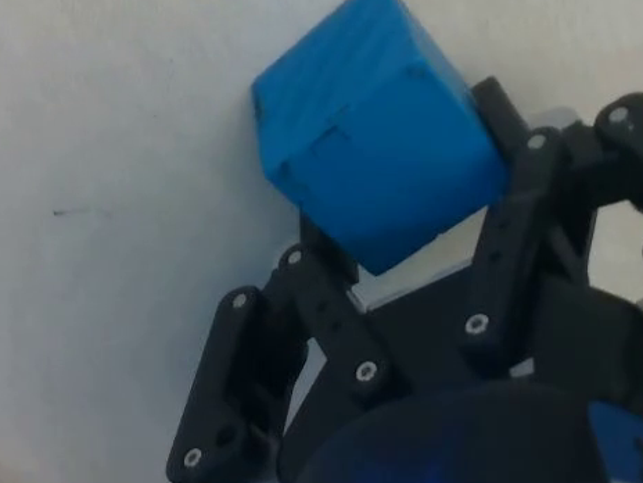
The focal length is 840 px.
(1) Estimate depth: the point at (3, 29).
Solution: 9.0 inches, roughly.
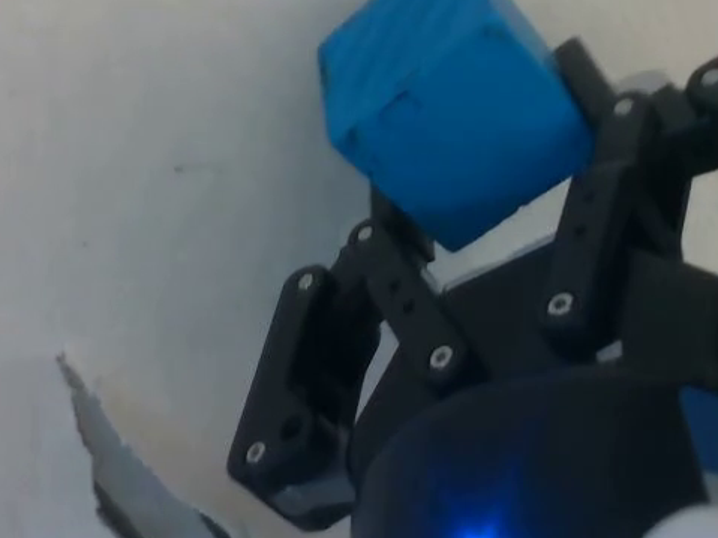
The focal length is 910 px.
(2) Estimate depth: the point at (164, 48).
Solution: 11.9 inches, roughly.
